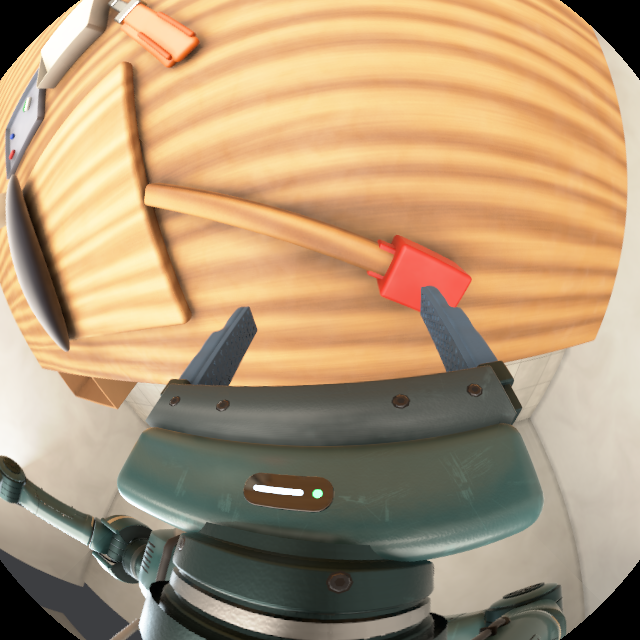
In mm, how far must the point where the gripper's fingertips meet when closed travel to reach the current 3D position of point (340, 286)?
108

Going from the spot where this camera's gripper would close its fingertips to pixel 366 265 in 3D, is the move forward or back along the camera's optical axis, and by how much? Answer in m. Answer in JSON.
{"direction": "forward", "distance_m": 0.053}

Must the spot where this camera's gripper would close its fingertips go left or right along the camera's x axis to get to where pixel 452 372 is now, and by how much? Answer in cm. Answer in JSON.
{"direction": "right", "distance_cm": 2.9}

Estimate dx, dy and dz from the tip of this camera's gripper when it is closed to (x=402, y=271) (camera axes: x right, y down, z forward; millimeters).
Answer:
(60, -34, 38)

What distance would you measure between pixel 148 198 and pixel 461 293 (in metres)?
0.33

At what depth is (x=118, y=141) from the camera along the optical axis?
0.15 metres

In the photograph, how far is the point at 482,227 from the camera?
20.1cm

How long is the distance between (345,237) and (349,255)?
0.053 feet

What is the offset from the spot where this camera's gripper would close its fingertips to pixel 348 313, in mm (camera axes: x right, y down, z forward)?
(23, -1, 120)

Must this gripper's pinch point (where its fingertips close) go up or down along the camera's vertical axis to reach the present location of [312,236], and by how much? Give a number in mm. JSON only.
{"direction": "up", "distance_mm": 65}

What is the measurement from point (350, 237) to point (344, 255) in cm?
1.7

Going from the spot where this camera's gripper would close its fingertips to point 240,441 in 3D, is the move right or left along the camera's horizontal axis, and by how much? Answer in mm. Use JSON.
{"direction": "left", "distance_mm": 30}

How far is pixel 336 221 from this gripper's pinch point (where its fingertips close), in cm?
11.2

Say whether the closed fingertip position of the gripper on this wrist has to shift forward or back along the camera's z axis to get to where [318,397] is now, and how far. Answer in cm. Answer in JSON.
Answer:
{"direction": "back", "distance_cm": 8.9}

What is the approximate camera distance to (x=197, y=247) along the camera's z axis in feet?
0.80

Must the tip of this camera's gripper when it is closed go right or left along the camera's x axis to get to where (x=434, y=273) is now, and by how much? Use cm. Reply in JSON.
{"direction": "right", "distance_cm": 8.9}

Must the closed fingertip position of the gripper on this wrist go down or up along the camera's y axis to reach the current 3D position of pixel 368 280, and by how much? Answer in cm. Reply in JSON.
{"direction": "up", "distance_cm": 3.5}

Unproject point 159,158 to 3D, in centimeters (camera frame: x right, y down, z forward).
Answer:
(-18.2, -18.3, 18.7)

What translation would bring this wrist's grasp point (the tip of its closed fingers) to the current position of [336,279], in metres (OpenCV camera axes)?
(0.009, -0.036, 0.100)

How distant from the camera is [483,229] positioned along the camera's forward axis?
20.2 centimetres
